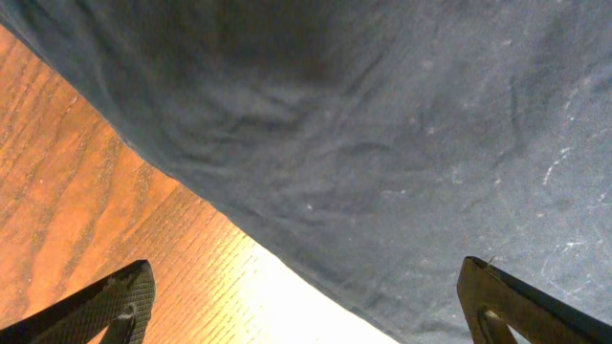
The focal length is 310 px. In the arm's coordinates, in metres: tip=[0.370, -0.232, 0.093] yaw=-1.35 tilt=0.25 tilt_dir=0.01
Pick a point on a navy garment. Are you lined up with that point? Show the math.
Navy garment: pixel (385, 127)
Where the gripper would land: (295, 198)
Gap right in the image ≈ 0.052 m
Gap up in the image ≈ 0.044 m
Image right, in the arm's axes = (cos(yaw), sin(yaw)) = (cos(-1.35), sin(-1.35)) = (0.219, -0.976)
Image up, in the arm's axes = (-sin(yaw), cos(yaw)) = (0.976, 0.219)
Move = gap right × image right + gap up × image up = 0.052 × (0.219, -0.976) + 0.044 × (0.976, 0.219) = (0.054, -0.041) m
New position = tip + move = (0.370, -0.232) + (0.054, -0.041) = (0.424, -0.273) m
Distance to move = √(0.054² + (-0.041)²) = 0.068 m
Lined up (within 0.02 m)? 0.068 ≥ 0.02, so no
